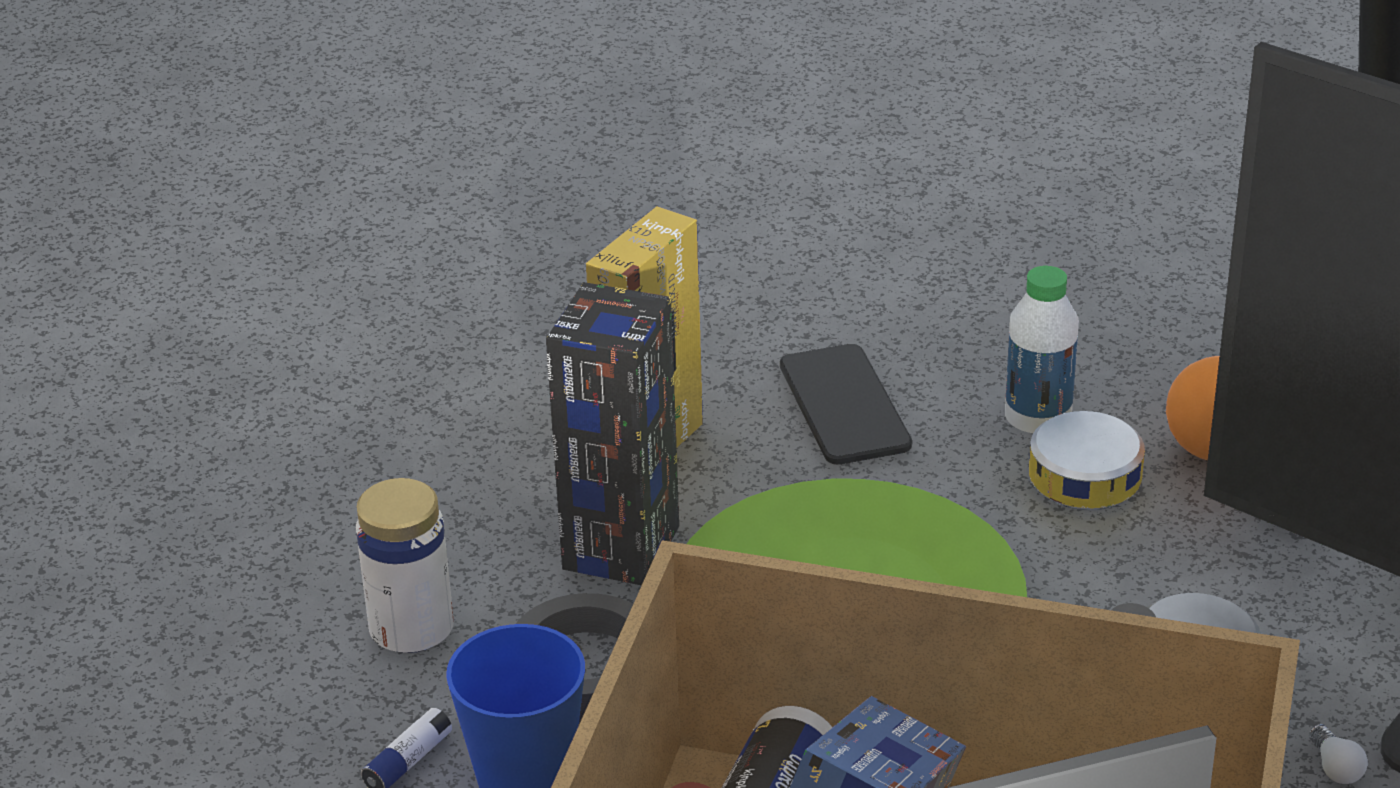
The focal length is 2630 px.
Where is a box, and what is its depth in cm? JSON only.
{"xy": [614, 430], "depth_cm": 182.8}
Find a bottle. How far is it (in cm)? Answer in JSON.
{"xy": [1041, 351], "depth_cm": 199.6}
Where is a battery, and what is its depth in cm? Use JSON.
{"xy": [407, 749], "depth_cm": 174.6}
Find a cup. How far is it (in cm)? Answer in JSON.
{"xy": [517, 686], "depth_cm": 174.7}
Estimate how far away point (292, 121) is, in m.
2.46
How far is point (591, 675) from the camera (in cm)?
182.9
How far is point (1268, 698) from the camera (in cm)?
160.7
